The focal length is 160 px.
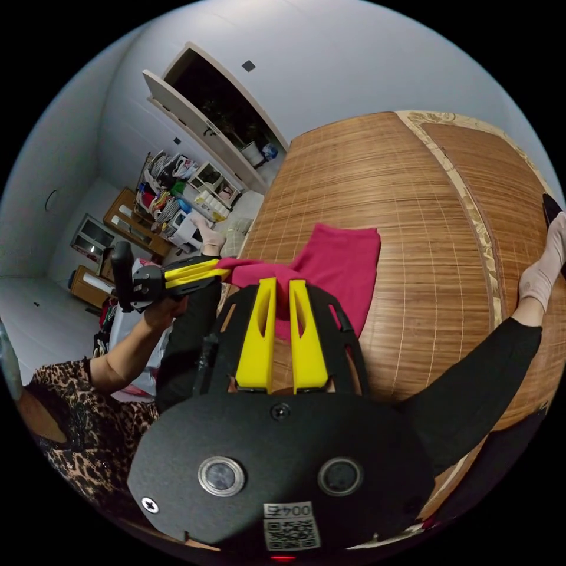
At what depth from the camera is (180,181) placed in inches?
89.67

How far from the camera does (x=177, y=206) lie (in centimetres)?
241.6

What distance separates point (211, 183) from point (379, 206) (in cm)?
300.2

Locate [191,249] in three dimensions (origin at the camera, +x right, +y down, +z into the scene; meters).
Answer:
(-1.820, -0.784, 3.009)

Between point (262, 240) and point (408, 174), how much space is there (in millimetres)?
709

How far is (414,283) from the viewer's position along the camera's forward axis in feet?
1.131

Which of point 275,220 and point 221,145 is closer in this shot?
point 275,220

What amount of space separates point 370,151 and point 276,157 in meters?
3.430

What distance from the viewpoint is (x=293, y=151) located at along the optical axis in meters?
1.034

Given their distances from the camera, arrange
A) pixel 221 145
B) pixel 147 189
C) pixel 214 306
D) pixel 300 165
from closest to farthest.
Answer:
pixel 214 306 < pixel 300 165 < pixel 221 145 < pixel 147 189

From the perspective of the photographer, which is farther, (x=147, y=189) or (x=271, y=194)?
(x=147, y=189)

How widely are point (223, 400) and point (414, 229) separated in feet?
1.911

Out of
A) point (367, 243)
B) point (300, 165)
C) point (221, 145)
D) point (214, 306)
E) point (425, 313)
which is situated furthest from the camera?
point (221, 145)

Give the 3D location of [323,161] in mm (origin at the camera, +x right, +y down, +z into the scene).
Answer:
(245, -720, 766)

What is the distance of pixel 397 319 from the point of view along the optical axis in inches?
13.50

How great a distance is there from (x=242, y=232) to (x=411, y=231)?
0.991 meters

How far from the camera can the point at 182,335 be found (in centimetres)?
59.5

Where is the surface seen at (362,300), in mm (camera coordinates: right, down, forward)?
(219, 34, 409)

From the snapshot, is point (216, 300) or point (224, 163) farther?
point (224, 163)

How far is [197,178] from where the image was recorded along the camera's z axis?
7.504 feet

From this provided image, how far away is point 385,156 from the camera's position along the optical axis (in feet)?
1.761

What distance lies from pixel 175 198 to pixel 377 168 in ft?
10.531

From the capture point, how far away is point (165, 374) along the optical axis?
0.496 m
